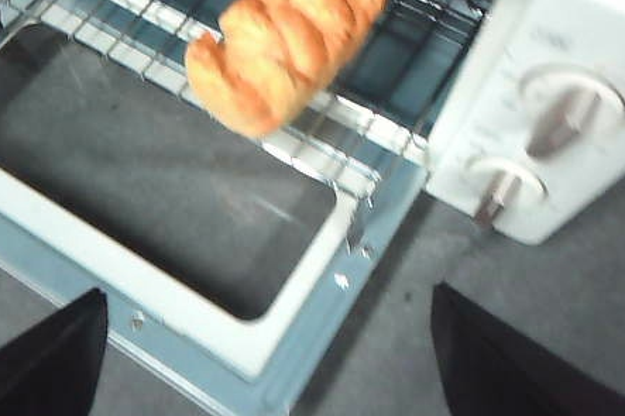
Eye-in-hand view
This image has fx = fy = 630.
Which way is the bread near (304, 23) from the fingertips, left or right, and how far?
1.7 centimeters to the right.
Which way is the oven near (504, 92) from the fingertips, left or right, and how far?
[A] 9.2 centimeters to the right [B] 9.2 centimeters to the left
[A] 9.2 centimeters to the right
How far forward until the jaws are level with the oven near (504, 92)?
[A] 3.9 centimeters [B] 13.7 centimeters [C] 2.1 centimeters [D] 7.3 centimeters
[B] 13.7 centimeters
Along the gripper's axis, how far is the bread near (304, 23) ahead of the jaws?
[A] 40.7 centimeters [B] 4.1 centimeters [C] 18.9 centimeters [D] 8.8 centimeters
[C] 18.9 centimeters
